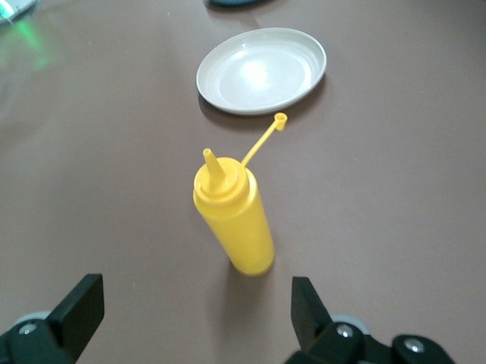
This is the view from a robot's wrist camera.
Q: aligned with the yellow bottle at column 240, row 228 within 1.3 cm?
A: No
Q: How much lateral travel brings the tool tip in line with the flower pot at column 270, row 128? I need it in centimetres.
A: I don't see the flower pot anywhere in the frame.
